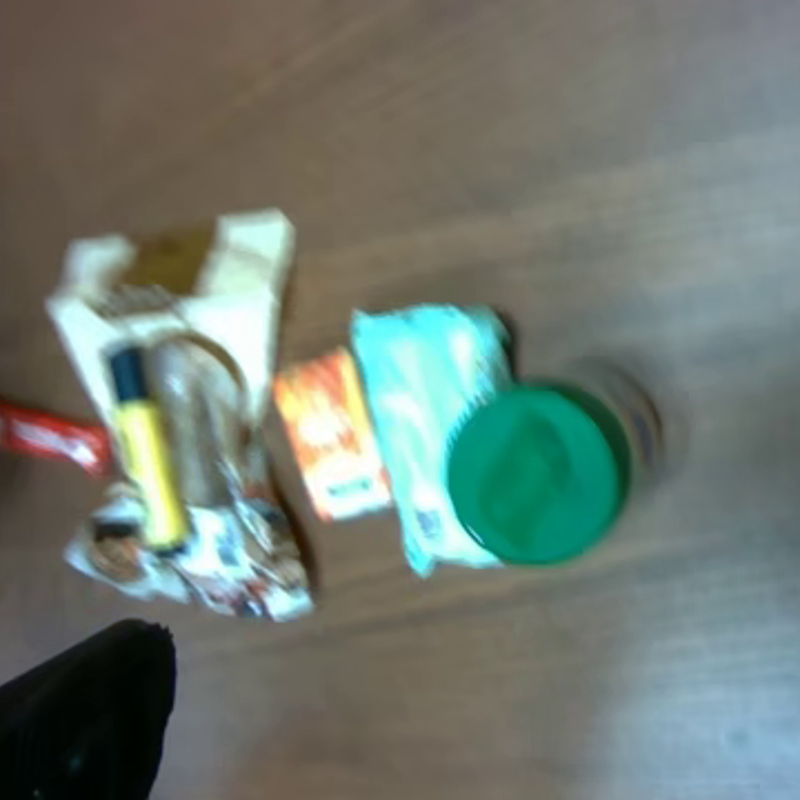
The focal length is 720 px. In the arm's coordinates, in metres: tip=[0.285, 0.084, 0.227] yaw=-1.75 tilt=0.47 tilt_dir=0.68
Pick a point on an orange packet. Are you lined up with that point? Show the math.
Orange packet: pixel (321, 401)
Going straight down, the gripper lands at: (699, 414)
Offset right in the image ~ -0.178 m
Offset up in the image ~ -0.002 m
Image right, in the arm's axes = (cos(yaw), sin(yaw)) = (cos(-1.75), sin(-1.75)) = (-0.178, -0.984)
Image up, in the arm's axes = (-sin(yaw), cos(yaw)) = (0.984, -0.178)
Move = offset right * image right + offset up * image up = -0.178 * (-0.178, -0.984) + (-0.002) * (0.984, -0.178) = (0.030, 0.176) m
Target = tip + move = (0.285, 0.084) + (0.030, 0.176) = (0.315, 0.260) m
Distance to move = sqrt(0.030**2 + 0.176**2) = 0.179 m
Lined up (within 0.02 m)? 0.179 >= 0.02, so no
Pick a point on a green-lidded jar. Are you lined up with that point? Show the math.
Green-lidded jar: pixel (552, 456)
Going straight down, the gripper lands at: (699, 414)
Offset right in the image ~ -0.041 m
Offset up in the image ~ -0.005 m
Image right, in the arm's axes = (cos(yaw), sin(yaw)) = (cos(-1.75), sin(-1.75)) = (-0.178, -0.984)
Image up, in the arm's axes = (-sin(yaw), cos(yaw)) = (0.984, -0.178)
Move = offset right * image right + offset up * image up = -0.041 * (-0.178, -0.984) + (-0.005) * (0.984, -0.178) = (0.002, 0.041) m
Target = tip + move = (0.285, 0.084) + (0.002, 0.041) = (0.287, 0.125) m
Distance to move = sqrt(0.002**2 + 0.041**2) = 0.041 m
Lined up (within 0.02 m)? 0.041 >= 0.02, so no
